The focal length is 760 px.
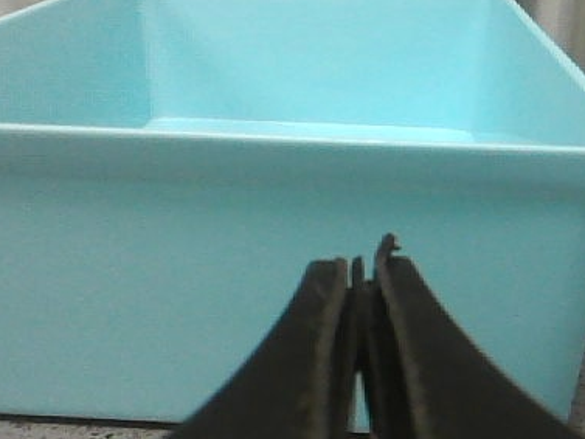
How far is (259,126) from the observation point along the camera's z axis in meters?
0.508

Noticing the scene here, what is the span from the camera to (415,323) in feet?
0.310

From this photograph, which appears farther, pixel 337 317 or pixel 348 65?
pixel 348 65

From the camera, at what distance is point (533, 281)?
0.680 ft

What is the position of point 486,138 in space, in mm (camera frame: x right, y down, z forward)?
(112, -46, 431)

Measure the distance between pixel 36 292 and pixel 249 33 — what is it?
30.1 cm

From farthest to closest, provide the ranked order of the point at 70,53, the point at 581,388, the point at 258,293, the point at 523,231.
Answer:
the point at 70,53
the point at 581,388
the point at 258,293
the point at 523,231

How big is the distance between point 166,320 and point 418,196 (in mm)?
83

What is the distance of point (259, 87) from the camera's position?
507 mm

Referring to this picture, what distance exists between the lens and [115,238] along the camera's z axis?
21.6 cm

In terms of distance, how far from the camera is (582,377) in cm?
26.9

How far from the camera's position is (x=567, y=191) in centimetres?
19.2

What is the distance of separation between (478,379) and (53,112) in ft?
1.102

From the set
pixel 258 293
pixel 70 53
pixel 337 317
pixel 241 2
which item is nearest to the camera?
pixel 337 317

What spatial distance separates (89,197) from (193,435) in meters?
0.149

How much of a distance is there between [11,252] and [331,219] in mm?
90

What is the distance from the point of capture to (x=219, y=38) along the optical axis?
1.623ft

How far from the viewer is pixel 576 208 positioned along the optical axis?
19.4 cm

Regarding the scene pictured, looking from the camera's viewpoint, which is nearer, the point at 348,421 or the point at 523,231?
the point at 348,421

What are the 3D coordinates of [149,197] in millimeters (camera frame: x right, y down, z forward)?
(-38, -6, 208)

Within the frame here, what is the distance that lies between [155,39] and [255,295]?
0.322 metres

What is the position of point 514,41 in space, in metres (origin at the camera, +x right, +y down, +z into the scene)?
(0.111, -0.089, 0.369)

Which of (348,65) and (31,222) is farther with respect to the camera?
(348,65)
